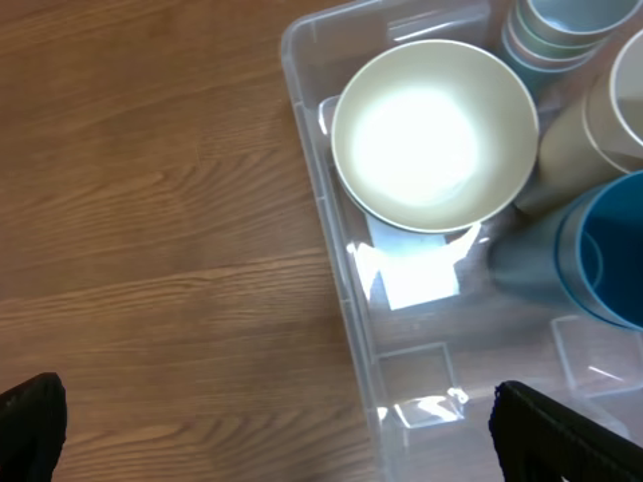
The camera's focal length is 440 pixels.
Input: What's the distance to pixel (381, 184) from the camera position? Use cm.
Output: Roughly 43.5 centimeters from the viewpoint.
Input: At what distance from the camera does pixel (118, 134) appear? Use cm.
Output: Its depth is about 50.6 centimeters.
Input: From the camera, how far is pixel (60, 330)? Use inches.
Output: 19.0 inches, roughly.
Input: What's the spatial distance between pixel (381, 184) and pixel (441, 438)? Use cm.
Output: 25.7 centimeters or so.
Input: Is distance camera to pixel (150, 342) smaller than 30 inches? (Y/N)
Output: Y
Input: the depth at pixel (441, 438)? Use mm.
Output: I'd say 436 millimeters.
